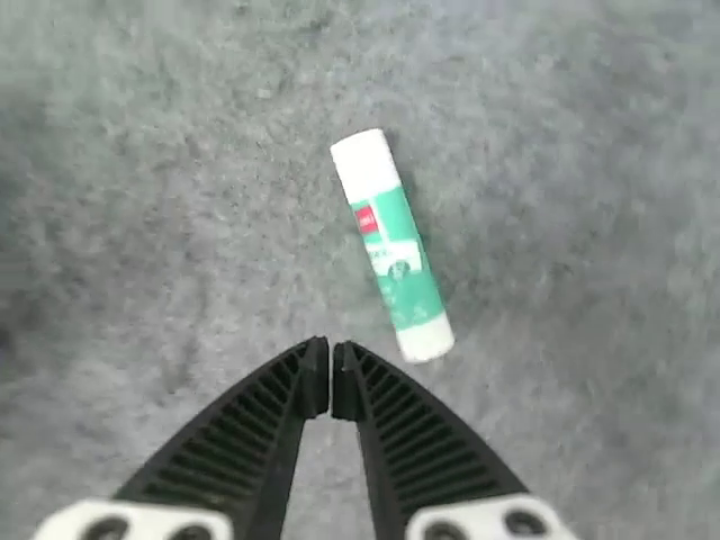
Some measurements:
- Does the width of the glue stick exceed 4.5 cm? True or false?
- False.
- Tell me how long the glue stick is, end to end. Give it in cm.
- Best guess, 8.3 cm.
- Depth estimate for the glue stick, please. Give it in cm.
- Looks like 17.4 cm.
